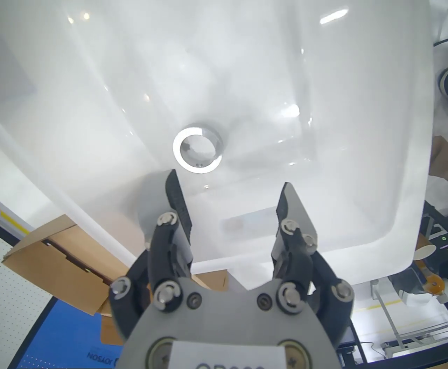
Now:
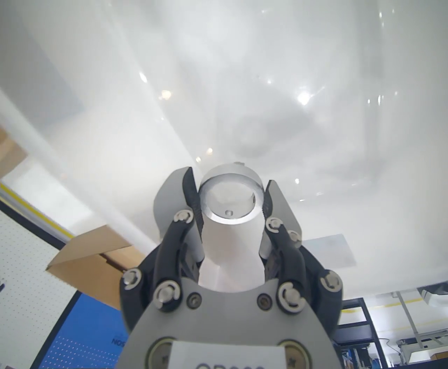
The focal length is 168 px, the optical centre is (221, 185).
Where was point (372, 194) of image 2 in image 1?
[313, 176]
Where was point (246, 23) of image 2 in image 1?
[173, 10]
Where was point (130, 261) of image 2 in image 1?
[92, 256]
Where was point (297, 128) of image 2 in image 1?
[231, 108]
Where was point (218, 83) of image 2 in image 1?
[154, 64]
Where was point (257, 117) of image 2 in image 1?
[193, 97]
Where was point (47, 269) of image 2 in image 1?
[3, 262]
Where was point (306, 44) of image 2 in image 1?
[228, 28]
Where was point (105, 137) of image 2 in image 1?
[55, 118]
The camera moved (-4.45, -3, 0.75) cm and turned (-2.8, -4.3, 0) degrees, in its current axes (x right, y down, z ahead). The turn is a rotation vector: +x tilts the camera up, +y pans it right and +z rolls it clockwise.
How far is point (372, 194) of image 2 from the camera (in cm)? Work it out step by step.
In image 1: (313, 176)
Lens distortion: too large to triangulate
Depth by eye ≈ 17.6 cm
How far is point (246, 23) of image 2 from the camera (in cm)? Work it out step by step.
In image 1: (173, 10)
Lens distortion: too large to triangulate
Depth by eye ≈ 10.6 cm
